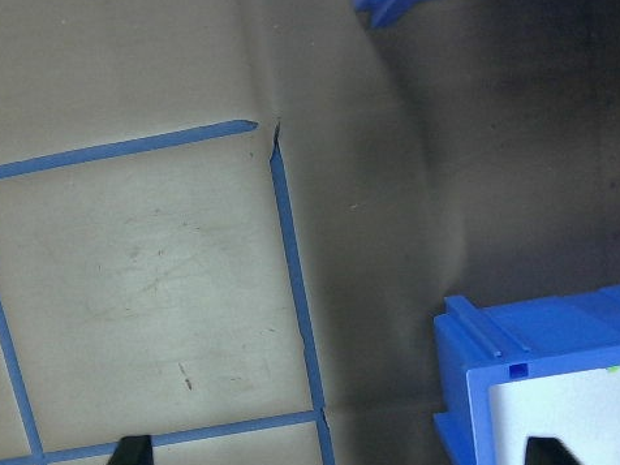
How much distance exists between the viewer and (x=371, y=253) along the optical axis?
46.9cm

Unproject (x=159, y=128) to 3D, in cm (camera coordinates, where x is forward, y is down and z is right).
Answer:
(44.9, -7.8, -11.3)

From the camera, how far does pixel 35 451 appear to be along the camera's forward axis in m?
0.490

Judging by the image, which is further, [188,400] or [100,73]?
[188,400]

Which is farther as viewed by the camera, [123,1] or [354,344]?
[354,344]

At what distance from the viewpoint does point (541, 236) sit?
0.470m

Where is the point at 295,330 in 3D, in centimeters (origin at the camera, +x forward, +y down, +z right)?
(47.8, 7.8, -1.2)

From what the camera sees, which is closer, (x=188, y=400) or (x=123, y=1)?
(x=123, y=1)

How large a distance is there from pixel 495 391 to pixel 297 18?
1.025 feet

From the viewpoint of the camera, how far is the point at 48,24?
1.424 ft

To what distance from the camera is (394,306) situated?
1.562ft

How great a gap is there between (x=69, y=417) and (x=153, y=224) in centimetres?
18.0

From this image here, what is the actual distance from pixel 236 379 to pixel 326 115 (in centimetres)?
22.1

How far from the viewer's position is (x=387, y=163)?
1.501 ft

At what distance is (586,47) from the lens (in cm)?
44.7

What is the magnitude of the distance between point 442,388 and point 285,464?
0.472ft

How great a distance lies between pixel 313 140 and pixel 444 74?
105 millimetres

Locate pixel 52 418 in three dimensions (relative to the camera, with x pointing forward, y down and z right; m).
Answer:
(0.486, 0.155, -0.214)

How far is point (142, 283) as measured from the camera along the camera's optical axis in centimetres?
46.8

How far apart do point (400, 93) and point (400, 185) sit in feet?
0.221

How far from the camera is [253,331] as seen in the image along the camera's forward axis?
0.477 meters
